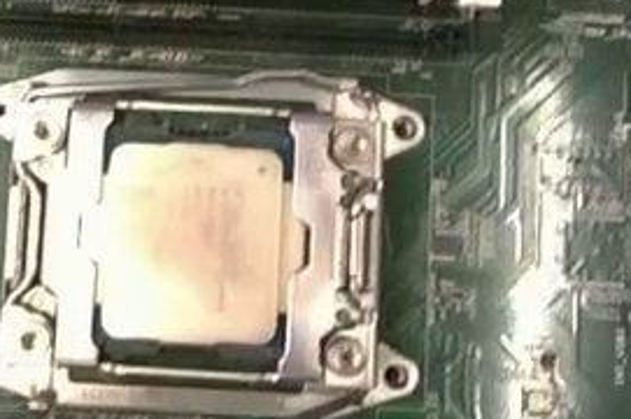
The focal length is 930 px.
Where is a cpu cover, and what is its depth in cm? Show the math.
Position in the image: (322, 217)
Edge pixels: (175, 416), (184, 74)
Apparent span = √((184 − 175)² + (416 − 74)²) = 342 px
Physical span ≈ 7.6 cm
Distance = focal length × physical span ÷ apparent span = 930 × 7.6 ÷ 342 = 20.7 cm
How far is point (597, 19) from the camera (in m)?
0.21
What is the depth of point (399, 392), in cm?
20.5
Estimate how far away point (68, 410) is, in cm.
20.5
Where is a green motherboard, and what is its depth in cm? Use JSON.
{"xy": [573, 147], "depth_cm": 21.2}
